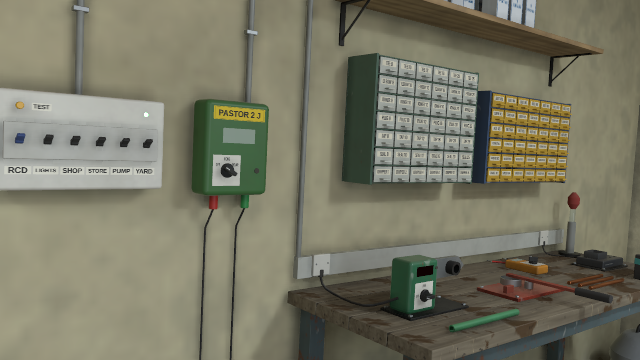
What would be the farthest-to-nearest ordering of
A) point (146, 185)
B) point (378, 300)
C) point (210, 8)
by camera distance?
point (378, 300) > point (210, 8) > point (146, 185)

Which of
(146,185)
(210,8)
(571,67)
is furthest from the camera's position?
(571,67)

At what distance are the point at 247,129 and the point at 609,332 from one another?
276.5 centimetres

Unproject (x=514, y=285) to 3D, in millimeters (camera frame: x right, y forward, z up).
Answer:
(677, 1944, -367)

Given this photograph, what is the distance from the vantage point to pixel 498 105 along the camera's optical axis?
2.172 m

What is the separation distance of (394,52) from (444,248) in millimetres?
798

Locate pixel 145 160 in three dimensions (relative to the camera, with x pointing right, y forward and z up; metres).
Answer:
(-0.431, 1.380, 0.048)

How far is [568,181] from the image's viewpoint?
283.7 centimetres

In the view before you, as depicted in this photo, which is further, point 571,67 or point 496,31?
point 571,67

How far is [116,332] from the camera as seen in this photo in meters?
1.459

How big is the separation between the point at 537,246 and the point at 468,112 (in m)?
0.998

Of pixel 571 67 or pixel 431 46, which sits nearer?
pixel 431 46

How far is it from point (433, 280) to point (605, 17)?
210.4 centimetres

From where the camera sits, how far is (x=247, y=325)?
1.709 metres

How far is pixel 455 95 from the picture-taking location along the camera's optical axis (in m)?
2.007

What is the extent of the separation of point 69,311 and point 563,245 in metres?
2.380

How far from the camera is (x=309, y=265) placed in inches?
71.19

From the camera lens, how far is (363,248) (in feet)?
6.516

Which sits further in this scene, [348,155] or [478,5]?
[478,5]

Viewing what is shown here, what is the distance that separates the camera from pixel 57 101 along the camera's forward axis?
1252mm

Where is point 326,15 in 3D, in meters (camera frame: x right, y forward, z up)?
(0.021, 1.799, 0.530)

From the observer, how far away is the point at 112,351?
4.780ft

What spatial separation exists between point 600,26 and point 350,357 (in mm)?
2174
